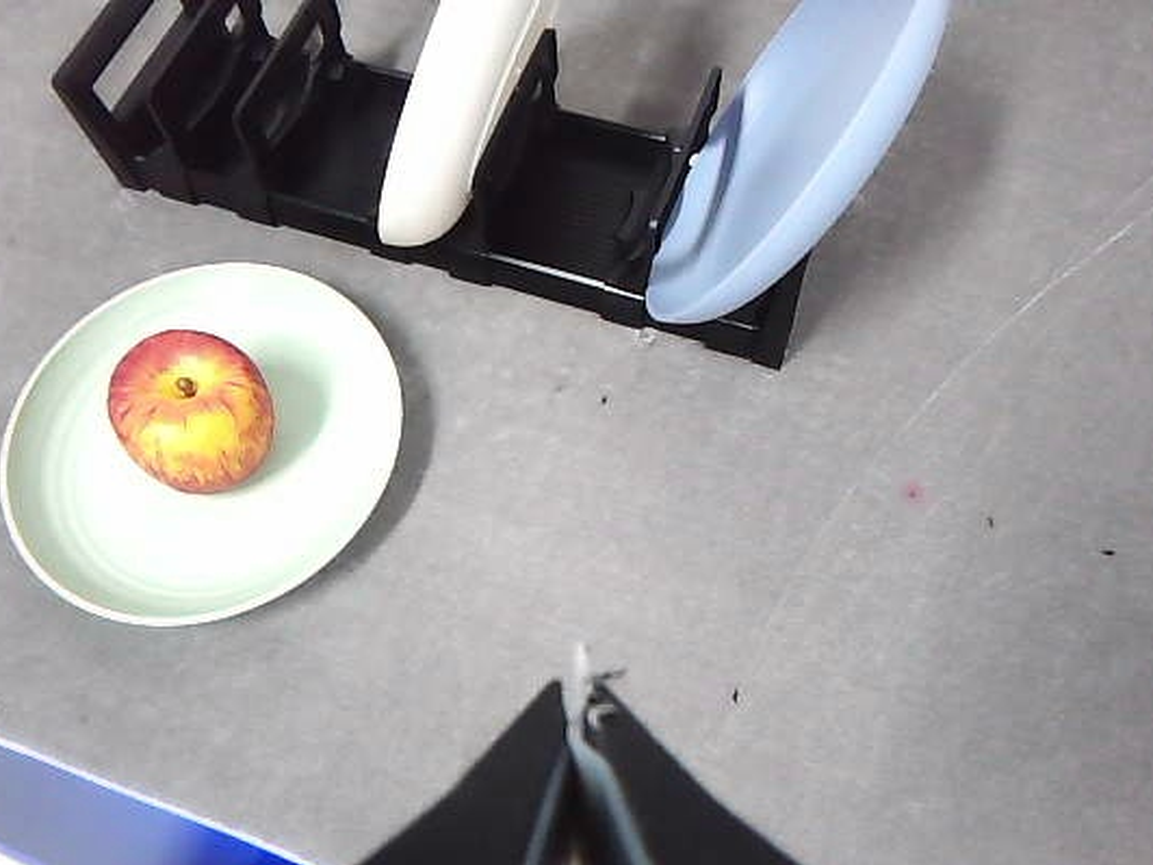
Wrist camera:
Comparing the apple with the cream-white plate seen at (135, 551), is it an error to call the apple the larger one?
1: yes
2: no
1
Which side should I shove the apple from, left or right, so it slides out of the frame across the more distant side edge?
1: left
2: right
1
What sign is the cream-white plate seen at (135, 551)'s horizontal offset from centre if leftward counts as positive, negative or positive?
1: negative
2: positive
2
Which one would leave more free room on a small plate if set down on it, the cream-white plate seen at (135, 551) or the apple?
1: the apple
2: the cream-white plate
1
